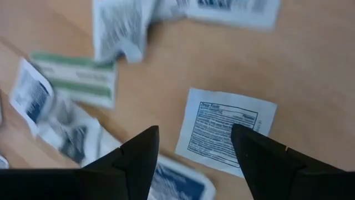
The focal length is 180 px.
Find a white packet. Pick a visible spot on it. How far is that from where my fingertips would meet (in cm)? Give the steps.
Where the fingertips would meet: at (195, 131), depth ≈ 10.9 cm
White packet: at (225, 132), depth ≈ 10.7 cm
Forward = object depth - fingertip depth = 10.7 - 10.9 = -0.2 cm
Right of the fingertips ≈ 1.8 cm
Down from the fingertips ≈ 0.1 cm
Total distance = √(forward² + right² + down²) = √((-0.2)² + 1.8² + 0.1²) = 1.8 cm
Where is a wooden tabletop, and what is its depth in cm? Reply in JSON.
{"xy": [310, 66], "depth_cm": 9.1}
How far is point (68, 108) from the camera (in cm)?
13.7
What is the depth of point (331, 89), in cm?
8.9
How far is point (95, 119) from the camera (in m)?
0.130
